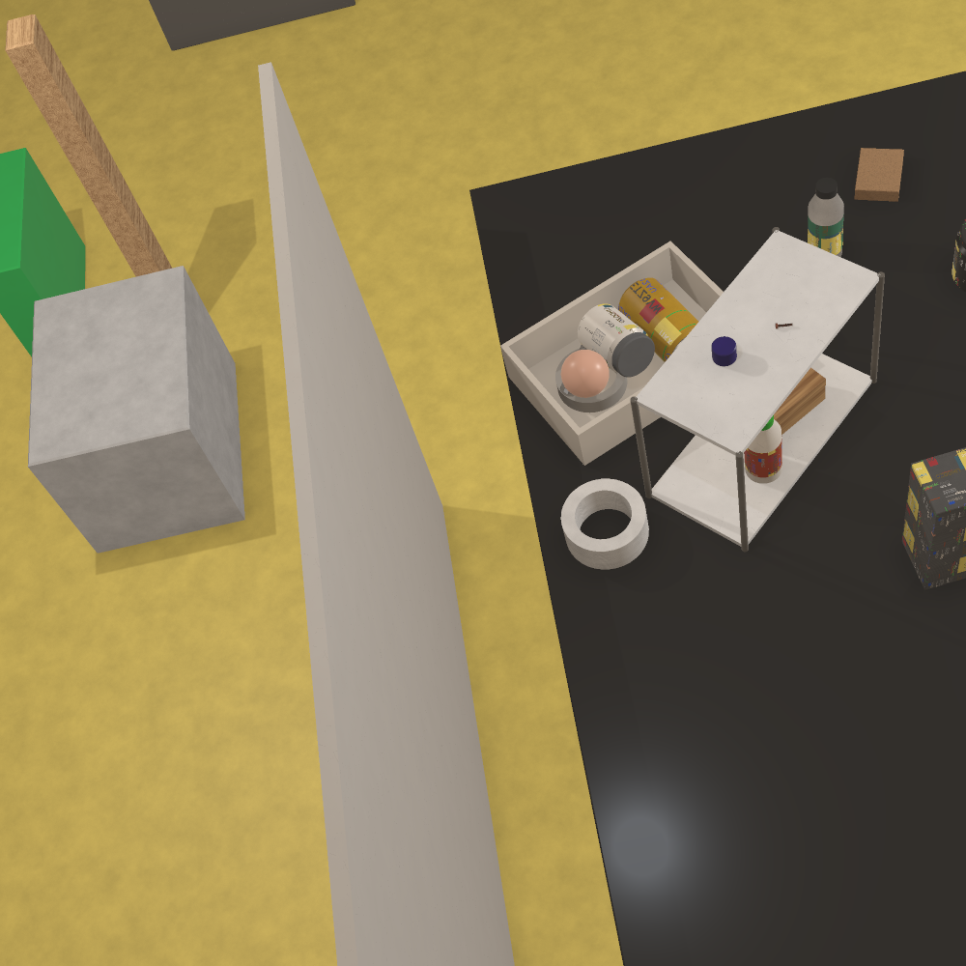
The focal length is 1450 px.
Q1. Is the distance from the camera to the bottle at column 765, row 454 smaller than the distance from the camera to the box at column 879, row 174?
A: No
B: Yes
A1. B

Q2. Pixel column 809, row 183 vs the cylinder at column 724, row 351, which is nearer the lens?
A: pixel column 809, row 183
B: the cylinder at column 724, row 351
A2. B

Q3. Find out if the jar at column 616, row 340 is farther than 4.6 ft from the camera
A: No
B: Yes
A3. B

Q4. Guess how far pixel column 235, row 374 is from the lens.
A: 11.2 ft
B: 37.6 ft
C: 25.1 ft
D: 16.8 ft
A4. A

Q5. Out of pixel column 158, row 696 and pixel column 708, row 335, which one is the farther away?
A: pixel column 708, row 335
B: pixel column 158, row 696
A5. B

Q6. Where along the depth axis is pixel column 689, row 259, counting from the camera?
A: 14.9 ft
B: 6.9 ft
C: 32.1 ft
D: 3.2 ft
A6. B

